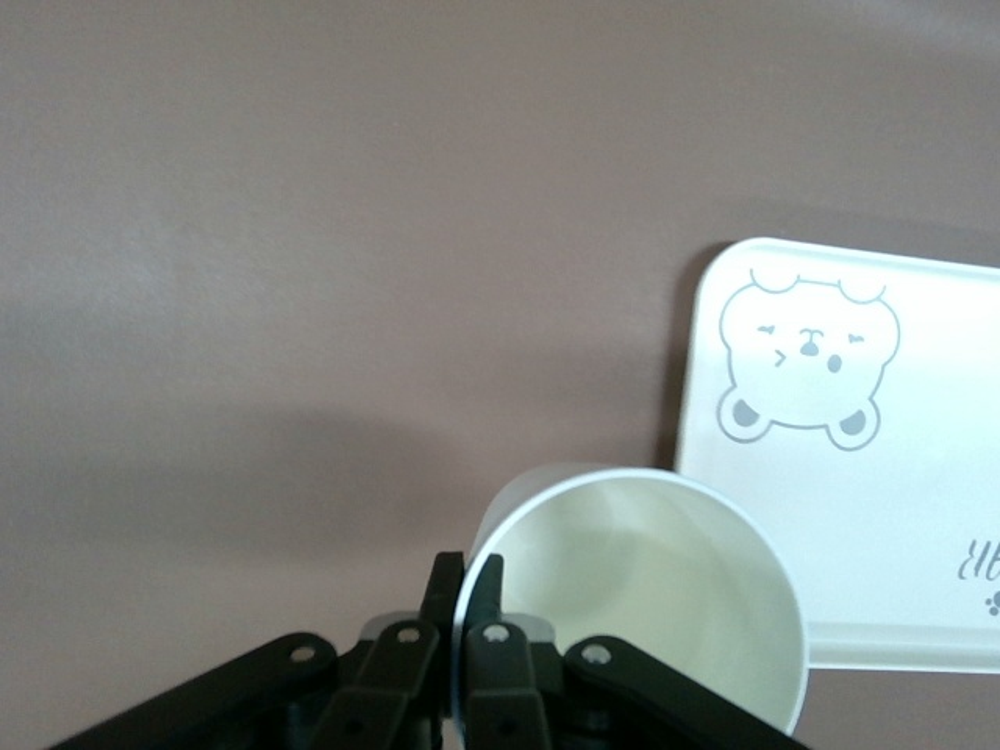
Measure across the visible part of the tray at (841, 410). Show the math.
Real size ≈ 22.6 cm
Opposite edges: (838, 249), (838, 667)
Apparent size = 667 − 249 = 418 px
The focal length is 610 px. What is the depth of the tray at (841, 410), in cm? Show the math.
Depth = focal length × real size ÷ apparent size = 610 × 22.6 ÷ 418 = 33.0 cm
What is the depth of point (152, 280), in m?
0.277
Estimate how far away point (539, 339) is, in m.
0.301
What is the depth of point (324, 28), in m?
0.277
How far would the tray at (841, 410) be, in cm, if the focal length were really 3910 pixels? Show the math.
Depth = focal length × real size ÷ apparent size = 3910 × 22.6 ÷ 418 = 211.4 cm
